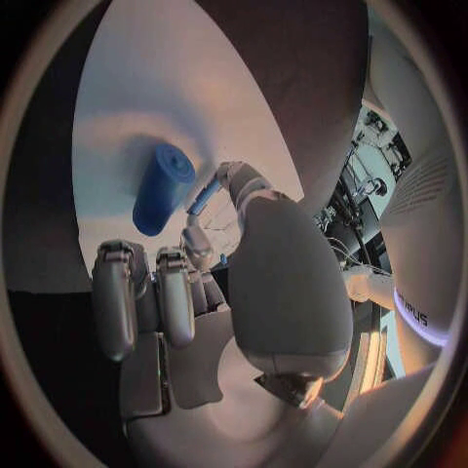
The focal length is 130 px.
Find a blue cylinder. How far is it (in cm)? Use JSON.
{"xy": [161, 190], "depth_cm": 7.9}
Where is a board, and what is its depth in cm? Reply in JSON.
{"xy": [146, 108], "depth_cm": 5.8}
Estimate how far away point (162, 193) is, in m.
0.081
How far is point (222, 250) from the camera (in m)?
0.352
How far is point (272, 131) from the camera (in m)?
0.117
